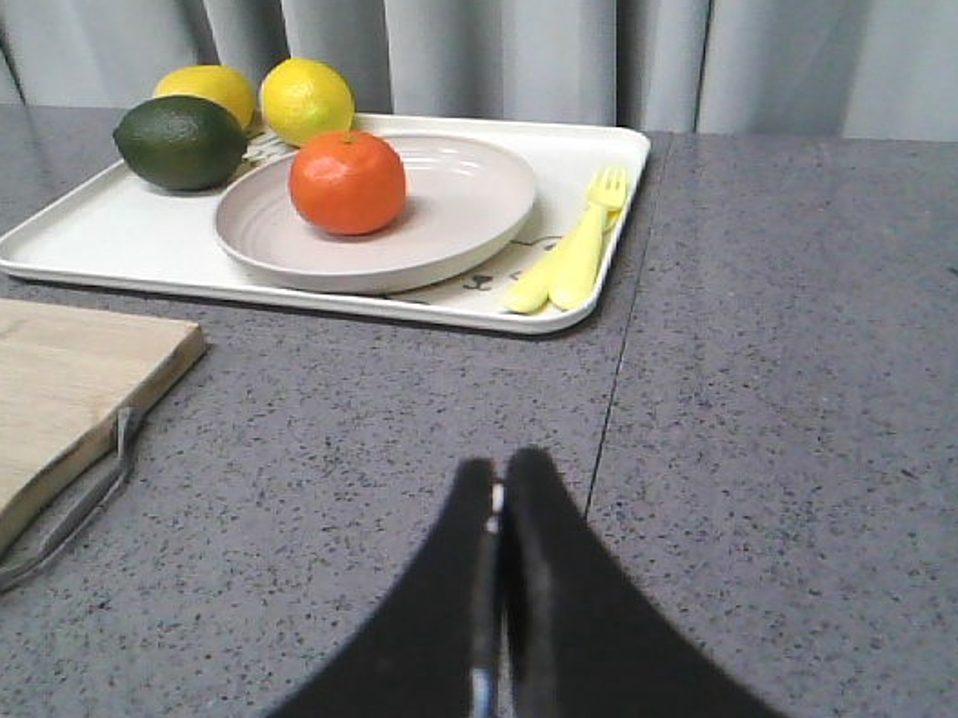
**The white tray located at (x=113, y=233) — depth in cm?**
I'd estimate 58.2 cm.

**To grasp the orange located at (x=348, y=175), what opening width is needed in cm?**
Maybe 6.9 cm.

